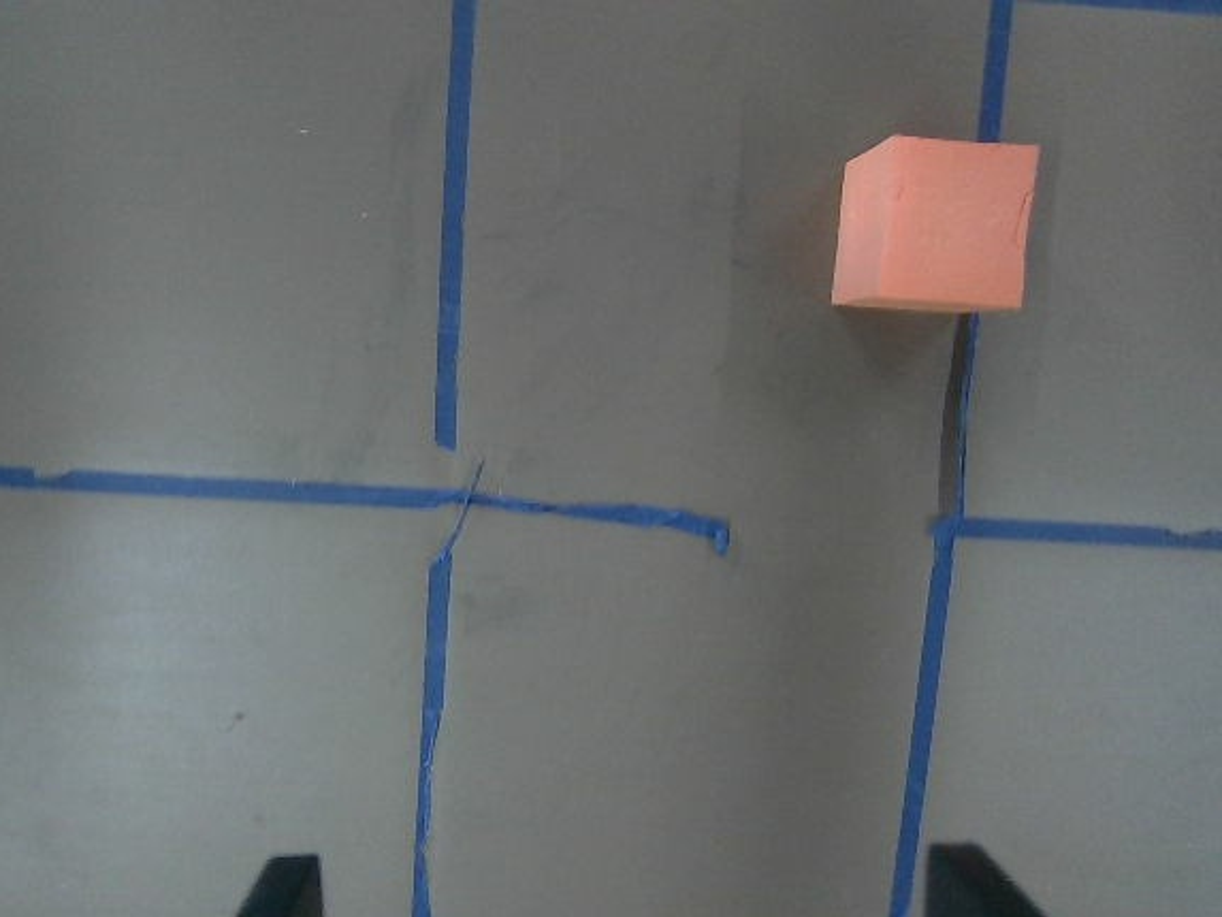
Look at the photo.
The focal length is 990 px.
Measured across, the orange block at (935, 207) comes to 7.6 centimeters.
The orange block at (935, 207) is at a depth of 38.9 centimeters.
